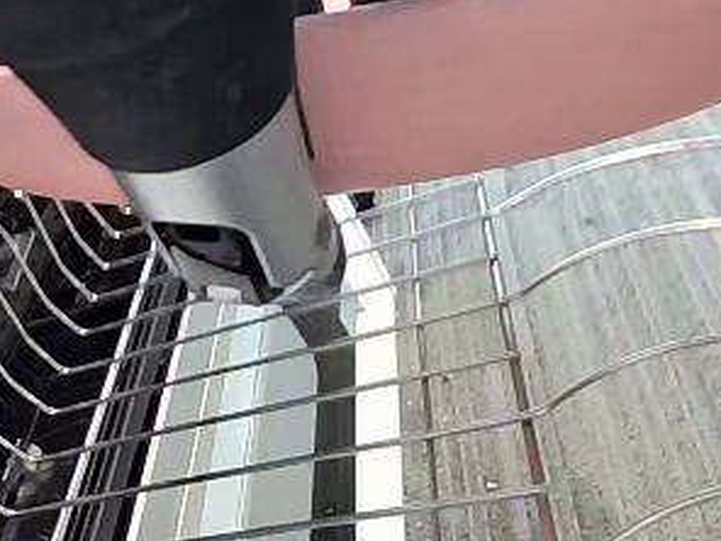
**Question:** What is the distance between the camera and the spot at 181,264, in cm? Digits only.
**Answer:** 8.2

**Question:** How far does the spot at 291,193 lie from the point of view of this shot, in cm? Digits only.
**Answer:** 7.3

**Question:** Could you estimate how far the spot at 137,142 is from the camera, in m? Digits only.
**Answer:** 0.059

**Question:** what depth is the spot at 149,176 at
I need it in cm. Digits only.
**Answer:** 6.3

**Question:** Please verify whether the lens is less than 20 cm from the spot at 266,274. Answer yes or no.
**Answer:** Yes

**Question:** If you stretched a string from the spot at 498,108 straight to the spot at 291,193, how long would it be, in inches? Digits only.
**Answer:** 1.0

